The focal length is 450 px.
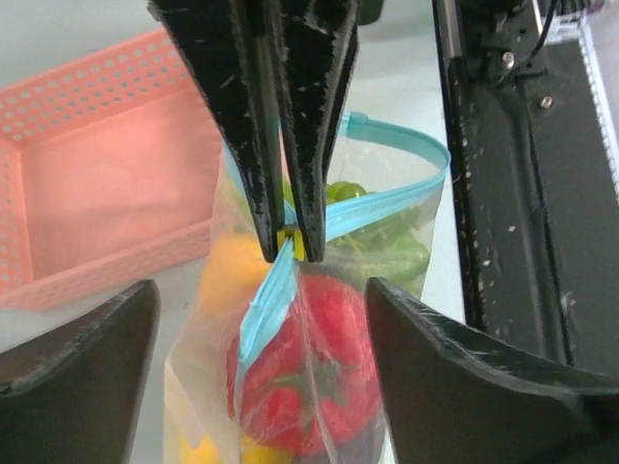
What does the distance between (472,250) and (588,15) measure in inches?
10.85

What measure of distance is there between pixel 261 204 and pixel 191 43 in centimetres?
4.9

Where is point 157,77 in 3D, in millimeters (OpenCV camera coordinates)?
(-161, -163, 458)

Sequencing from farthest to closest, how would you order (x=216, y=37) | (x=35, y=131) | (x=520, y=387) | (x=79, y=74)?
(x=35, y=131), (x=79, y=74), (x=216, y=37), (x=520, y=387)

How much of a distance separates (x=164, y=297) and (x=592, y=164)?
1.314ft

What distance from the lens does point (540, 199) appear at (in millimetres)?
410

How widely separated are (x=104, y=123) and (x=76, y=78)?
0.060m

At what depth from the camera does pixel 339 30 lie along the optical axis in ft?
0.329

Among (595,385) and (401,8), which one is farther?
(401,8)

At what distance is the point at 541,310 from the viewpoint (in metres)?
0.380

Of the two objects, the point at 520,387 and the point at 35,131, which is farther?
the point at 35,131

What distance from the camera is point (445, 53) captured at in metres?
0.478

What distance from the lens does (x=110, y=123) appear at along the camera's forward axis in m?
0.476

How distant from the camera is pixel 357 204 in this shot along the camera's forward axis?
17.6cm

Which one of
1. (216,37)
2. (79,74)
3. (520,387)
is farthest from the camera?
(79,74)

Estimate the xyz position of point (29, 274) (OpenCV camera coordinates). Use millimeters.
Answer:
(-281, 42, 420)

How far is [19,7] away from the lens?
55.2cm

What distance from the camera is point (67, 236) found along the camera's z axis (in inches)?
17.07

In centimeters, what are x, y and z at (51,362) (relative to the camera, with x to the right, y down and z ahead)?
(-4.6, 2.4, 7.6)

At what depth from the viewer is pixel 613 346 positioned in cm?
36.6

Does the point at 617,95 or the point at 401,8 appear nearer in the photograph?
the point at 617,95

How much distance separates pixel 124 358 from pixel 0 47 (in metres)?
0.610
